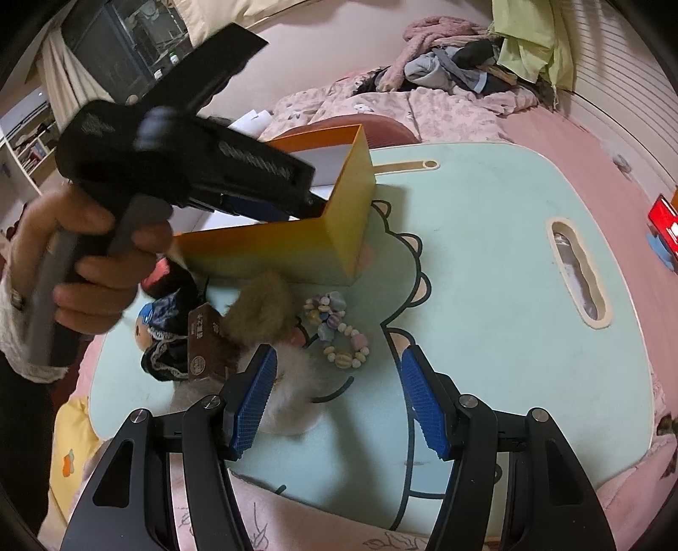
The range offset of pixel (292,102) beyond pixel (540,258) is 76.7 centimeters.
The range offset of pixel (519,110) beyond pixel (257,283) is 36.5 centimeters.
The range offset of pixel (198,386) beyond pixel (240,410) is 6.3 centimeters.
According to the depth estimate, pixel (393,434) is 12.0 centimeters from the camera.
